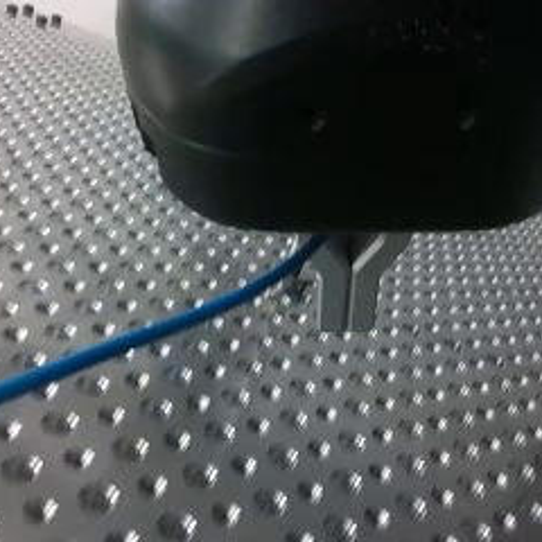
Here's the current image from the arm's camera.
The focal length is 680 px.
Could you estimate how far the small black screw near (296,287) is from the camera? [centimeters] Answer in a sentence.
The small black screw near (296,287) has a depth from the camera of 30.5cm.
